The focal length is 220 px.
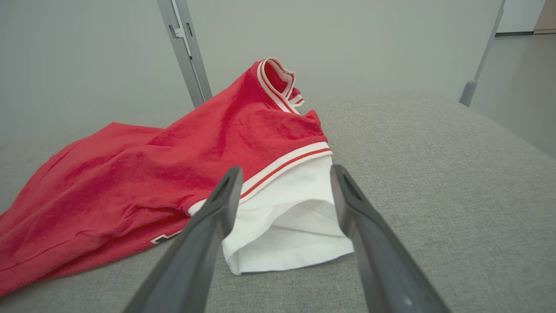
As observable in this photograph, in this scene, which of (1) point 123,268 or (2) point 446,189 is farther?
(2) point 446,189

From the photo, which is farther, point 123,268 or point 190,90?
point 190,90

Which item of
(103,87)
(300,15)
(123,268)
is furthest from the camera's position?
(103,87)

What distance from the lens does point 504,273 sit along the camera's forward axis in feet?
0.511

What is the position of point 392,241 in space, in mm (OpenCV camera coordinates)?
(35, 26, 68)

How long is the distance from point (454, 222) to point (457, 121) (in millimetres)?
209

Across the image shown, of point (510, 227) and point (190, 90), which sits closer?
point (510, 227)

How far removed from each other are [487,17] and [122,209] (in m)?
1.049

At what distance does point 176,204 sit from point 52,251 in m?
0.103

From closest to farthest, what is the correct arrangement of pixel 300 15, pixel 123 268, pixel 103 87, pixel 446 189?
pixel 123 268 < pixel 446 189 < pixel 300 15 < pixel 103 87

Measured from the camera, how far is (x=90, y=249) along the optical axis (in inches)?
6.85

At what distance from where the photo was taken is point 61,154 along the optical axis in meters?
0.281

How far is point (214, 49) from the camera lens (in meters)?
0.669

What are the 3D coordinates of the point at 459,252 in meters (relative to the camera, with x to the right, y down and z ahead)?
(0.144, 0.076, 0.170)

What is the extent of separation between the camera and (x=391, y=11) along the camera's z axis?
63.1 centimetres

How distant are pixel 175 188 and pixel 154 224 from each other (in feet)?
0.118

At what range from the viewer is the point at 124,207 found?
0.632ft

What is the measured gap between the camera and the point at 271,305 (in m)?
0.153

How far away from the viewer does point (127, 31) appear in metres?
0.628

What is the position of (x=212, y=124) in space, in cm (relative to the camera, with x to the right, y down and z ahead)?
(-7.5, -3.7, 25.3)

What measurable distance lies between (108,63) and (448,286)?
926mm

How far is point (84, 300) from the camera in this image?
6.42 inches

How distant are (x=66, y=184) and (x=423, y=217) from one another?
37.0 cm
